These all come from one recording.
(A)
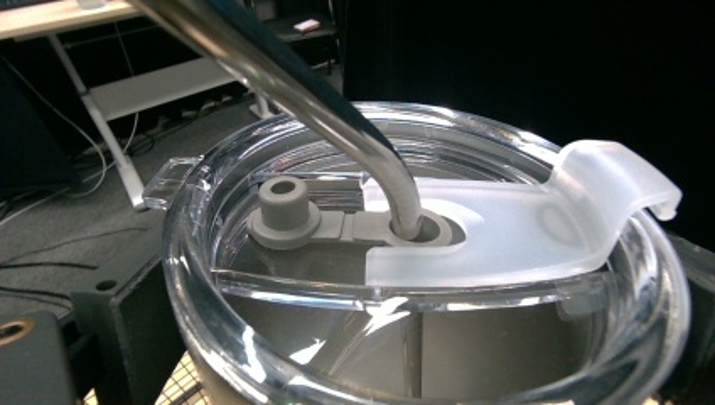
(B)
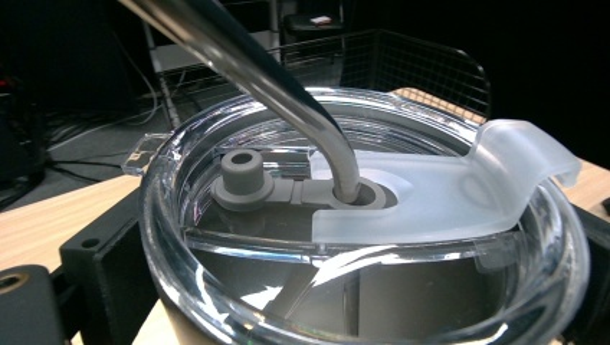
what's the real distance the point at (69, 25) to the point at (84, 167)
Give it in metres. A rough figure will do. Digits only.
0.7
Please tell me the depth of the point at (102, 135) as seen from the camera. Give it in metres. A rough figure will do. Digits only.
1.8
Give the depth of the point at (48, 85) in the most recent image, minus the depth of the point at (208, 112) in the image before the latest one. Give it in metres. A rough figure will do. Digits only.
-0.4
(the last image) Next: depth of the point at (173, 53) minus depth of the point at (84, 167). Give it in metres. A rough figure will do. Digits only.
0.3
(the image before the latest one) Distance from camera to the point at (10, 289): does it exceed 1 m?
yep
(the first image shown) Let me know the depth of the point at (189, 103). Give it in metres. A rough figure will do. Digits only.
2.1
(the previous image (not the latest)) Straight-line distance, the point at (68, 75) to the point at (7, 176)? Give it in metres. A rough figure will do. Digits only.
0.5
